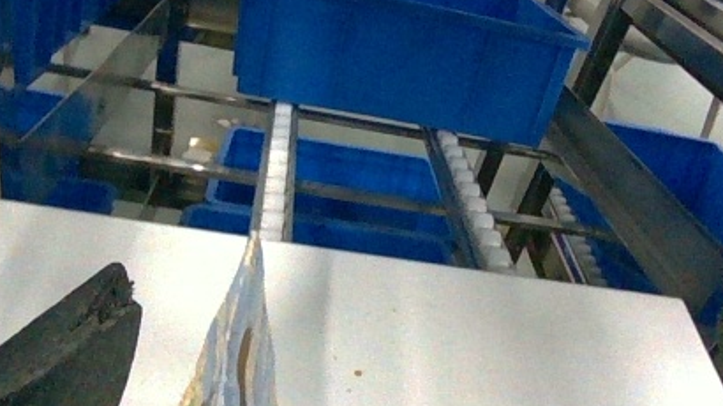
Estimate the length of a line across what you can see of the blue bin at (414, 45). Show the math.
True size ≈ 44.1 cm
Edges: (240, 11), (565, 76)
Apparent size = √((565 − 240)² + (76 − 11)²) = 331 px
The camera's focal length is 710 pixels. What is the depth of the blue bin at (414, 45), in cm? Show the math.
Distance from the camera = focal length × true size / apparent size = 710 × 44.1 / 331 = 94.6 cm
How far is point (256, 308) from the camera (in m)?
0.328
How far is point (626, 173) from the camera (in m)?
0.909
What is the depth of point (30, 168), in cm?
61.2
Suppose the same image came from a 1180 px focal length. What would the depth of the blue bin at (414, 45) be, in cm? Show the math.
Distance from the camera = focal length × true size / apparent size = 1180 × 44.1 / 331 = 157.2 cm
